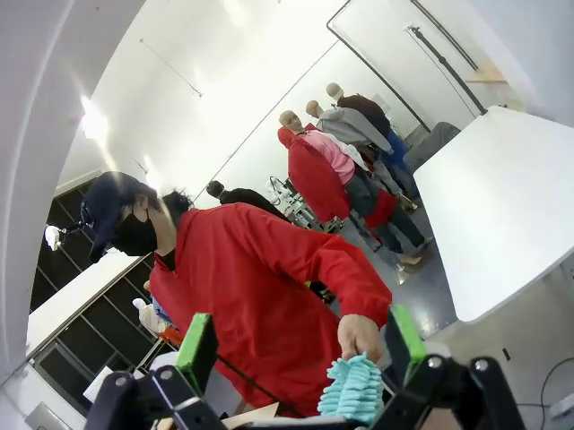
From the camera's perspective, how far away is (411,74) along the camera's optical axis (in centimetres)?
329.1

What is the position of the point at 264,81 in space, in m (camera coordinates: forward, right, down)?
(4.518, -0.358, -2.136)

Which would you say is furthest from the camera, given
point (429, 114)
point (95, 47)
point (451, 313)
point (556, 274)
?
point (429, 114)

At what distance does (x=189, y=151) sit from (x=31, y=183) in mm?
3100

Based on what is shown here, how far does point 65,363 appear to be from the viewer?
486.5 centimetres

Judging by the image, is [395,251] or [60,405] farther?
[60,405]

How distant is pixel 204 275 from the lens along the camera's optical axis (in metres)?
0.791

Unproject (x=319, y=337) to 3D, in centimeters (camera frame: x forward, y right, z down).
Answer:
(81.2, 8.4, 29.9)

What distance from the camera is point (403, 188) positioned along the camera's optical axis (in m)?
3.464

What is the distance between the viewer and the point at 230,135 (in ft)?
16.503

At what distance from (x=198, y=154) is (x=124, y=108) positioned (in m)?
1.691

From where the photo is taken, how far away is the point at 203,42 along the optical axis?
14.154 ft

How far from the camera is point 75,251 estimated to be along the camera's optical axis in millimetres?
5949

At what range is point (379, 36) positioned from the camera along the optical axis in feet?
10.395

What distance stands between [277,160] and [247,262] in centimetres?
447.8

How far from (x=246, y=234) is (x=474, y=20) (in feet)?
4.028

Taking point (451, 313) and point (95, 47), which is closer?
point (451, 313)
